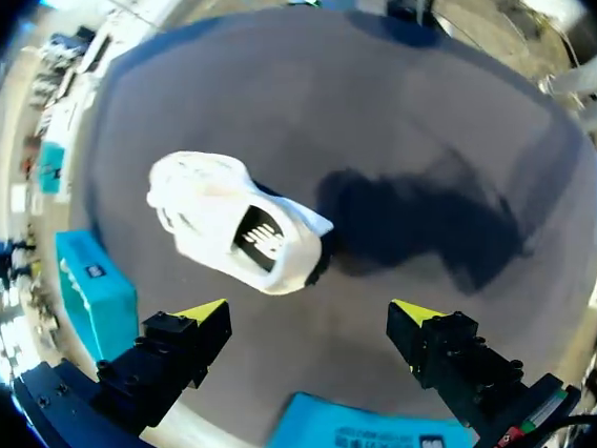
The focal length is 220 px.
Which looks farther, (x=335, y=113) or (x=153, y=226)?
(x=153, y=226)

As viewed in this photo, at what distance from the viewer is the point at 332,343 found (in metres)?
0.281

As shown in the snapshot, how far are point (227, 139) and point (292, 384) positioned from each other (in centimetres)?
40.6

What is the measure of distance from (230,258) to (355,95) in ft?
0.827

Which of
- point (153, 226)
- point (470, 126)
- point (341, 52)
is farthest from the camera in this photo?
point (153, 226)

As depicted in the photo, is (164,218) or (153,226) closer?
(164,218)

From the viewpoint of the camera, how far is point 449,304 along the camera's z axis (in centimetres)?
23.4

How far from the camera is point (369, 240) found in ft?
0.854

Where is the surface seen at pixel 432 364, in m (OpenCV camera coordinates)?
(0.047, 0.051, 0.057)

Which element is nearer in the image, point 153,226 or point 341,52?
point 341,52

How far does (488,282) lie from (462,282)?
4.6 centimetres

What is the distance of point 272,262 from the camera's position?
24.6 centimetres

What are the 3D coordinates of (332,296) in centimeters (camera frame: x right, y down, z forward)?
(4.4, 9.4, 27.7)

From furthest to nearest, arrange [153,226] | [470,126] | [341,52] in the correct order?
[153,226] > [341,52] > [470,126]

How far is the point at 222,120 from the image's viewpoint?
30.5 centimetres

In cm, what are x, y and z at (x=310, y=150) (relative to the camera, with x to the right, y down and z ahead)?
(1.5, -9.3, 27.2)

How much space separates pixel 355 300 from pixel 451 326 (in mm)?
213

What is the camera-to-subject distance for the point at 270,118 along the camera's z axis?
0.929ft

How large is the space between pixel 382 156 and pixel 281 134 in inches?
5.31

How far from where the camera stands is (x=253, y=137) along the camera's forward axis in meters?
0.292

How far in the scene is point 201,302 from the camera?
339 mm

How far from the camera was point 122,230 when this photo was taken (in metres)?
0.400

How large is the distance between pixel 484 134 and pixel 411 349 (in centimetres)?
29.7
